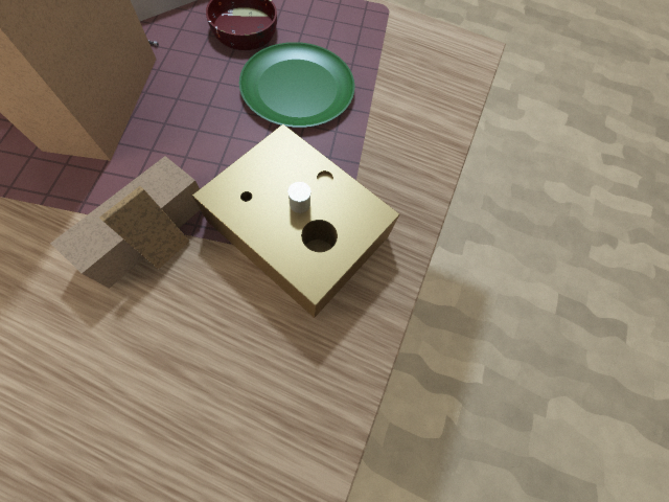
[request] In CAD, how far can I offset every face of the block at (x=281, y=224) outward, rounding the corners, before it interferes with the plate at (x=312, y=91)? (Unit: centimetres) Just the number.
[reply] 3.5
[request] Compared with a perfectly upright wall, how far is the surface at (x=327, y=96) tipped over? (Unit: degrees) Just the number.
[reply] 90
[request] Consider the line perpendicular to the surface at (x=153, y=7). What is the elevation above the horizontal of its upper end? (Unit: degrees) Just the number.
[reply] 0
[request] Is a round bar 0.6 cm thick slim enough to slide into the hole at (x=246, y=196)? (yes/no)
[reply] yes
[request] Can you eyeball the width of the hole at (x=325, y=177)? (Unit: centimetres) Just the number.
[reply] 1.7
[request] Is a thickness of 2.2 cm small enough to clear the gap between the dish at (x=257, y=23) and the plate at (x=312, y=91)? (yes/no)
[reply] no
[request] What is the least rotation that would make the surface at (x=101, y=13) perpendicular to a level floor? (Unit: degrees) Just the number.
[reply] 0
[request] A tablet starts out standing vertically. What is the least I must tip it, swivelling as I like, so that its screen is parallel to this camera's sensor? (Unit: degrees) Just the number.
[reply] 67
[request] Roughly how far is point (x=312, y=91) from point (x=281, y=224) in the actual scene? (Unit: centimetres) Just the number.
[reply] 22.8
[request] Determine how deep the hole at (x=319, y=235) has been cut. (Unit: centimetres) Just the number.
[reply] 4.6
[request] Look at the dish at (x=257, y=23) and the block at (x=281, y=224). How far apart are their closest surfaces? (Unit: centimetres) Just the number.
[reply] 17.8
